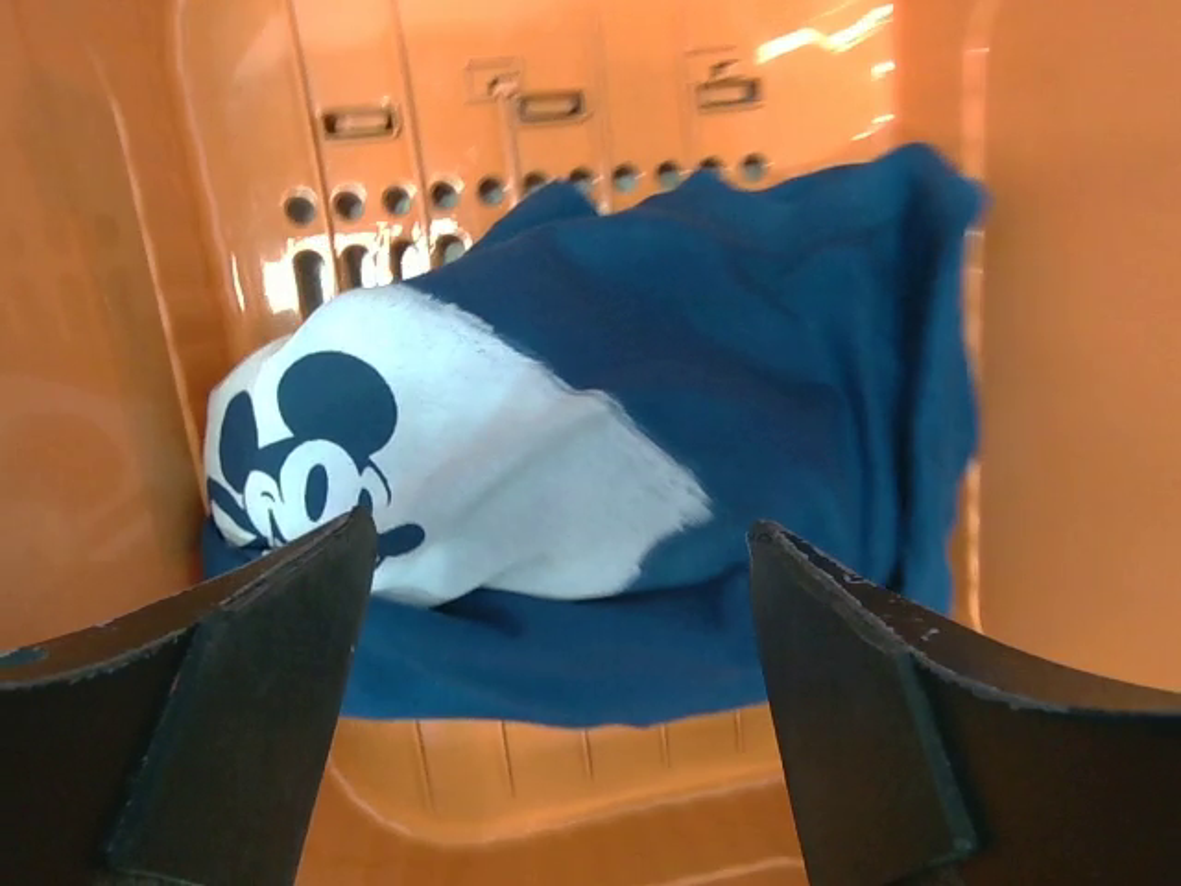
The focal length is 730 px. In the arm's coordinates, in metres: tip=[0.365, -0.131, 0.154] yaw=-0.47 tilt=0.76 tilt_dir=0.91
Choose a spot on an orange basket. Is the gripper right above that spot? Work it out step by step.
Orange basket: pixel (111, 314)
Going straight down, the gripper lands at: (541, 498)
Error right in the picture ≈ -0.112 m
Error up in the picture ≈ 0.046 m
Picture right, in the arm's axes = (cos(yaw), sin(yaw)) = (cos(-0.47), sin(-0.47)) = (0.892, -0.453)
Picture up, in the arm's axes = (-sin(yaw), cos(yaw)) = (0.453, 0.892)
Move = error right × picture right + error up × picture up = -0.112 × (0.892, -0.453) + 0.046 × (0.453, 0.892) = (-0.079, 0.092) m
Target = tip + move = (0.365, -0.131) + (-0.079, 0.092) = (0.286, -0.039) m
Distance to move = √((-0.079)² + 0.092²) = 0.121 m
Lined up (within 0.02 m)? 0.121 ≥ 0.02, so no
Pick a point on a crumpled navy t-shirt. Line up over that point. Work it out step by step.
Crumpled navy t-shirt: pixel (757, 351)
Going straight down, the gripper lands at: (541, 498)
Error right in the picture ≈ 0.070 m
Error up in the picture ≈ 0.038 m
Picture right, in the arm's axes = (cos(yaw), sin(yaw)) = (cos(-0.47), sin(-0.47)) = (0.892, -0.453)
Picture up, in the arm's axes = (-sin(yaw), cos(yaw)) = (0.453, 0.892)
Move = error right × picture right + error up × picture up = 0.070 × (0.892, -0.453) + 0.038 × (0.453, 0.892) = (0.080, 0.002) m
Target = tip + move = (0.365, -0.131) + (0.080, 0.002) = (0.445, -0.129) m
Distance to move = √(0.080² + 0.002²) = 0.080 m
Lined up to begin with (within 0.02 m)? 0.080 ≥ 0.02, so no
